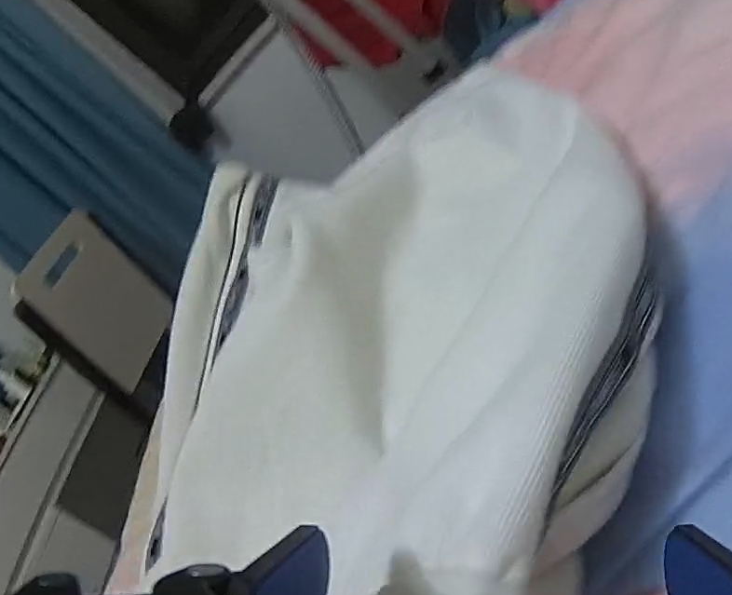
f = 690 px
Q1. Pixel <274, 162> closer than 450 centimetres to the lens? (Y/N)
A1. Y

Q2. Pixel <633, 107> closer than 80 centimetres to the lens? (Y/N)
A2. Y

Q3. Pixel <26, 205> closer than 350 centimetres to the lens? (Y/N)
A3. Y

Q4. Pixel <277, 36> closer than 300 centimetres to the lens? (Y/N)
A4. Y

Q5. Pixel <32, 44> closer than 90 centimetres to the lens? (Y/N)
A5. N

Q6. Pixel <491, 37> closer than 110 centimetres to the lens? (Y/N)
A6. N

